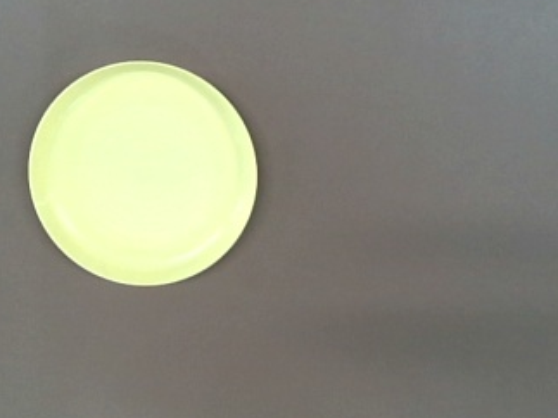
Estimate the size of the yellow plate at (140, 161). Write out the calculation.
Physical span ≈ 18.5 cm
Edges: (30, 172), (256, 172)
Span in the image = 256 - 30 = 226 px
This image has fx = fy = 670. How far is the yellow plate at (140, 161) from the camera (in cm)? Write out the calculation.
Depth = focal length × physical span / span in the image = 670 × 18.5 / 226 = 54.8 cm
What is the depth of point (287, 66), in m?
0.538
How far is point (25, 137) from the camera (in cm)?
55.0
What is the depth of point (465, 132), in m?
0.552
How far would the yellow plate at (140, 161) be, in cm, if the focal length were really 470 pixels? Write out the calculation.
Depth = focal length × physical span / span in the image = 470 × 18.5 / 226 = 38.5 cm
